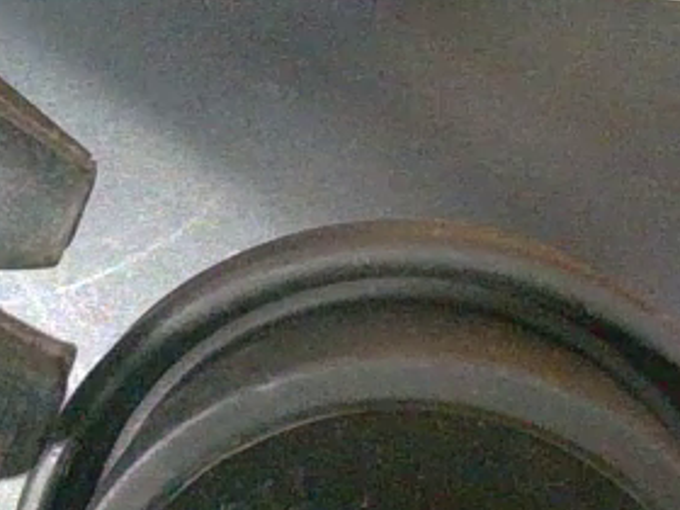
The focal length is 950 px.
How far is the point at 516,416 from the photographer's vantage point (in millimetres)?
82

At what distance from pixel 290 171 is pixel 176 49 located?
3.8cm

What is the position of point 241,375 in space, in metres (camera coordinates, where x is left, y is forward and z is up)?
(0.009, 0.087, -0.011)

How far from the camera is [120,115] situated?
0.217m

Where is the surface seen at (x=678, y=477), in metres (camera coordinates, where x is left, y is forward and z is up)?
(-0.029, 0.080, -0.019)

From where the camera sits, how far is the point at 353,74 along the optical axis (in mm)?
209

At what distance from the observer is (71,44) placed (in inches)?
8.62

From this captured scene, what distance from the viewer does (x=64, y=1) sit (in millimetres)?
219

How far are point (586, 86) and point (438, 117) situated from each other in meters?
0.032

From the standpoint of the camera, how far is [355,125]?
20.9 centimetres

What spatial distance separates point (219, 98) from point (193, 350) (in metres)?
0.125

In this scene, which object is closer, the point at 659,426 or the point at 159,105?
the point at 659,426

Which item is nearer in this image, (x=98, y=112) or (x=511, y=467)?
(x=511, y=467)

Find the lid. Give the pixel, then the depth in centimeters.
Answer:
(423, 431), 8.4 centimeters

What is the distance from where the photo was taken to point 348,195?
0.210 m

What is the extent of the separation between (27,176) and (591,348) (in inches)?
2.55

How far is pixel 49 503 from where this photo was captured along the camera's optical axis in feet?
0.329

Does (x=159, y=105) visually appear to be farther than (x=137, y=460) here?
Yes
